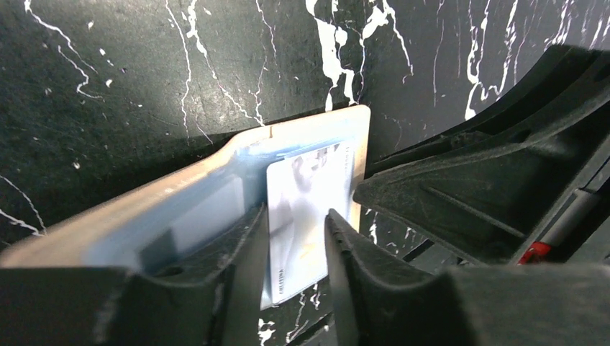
(1) How far ahead along the tool axis is the white card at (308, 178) from the TCP?
A) 16mm
B) 36mm
Solution: A
(2) Left/right offset of the white card with respect to the end effector?
Solution: 7mm right
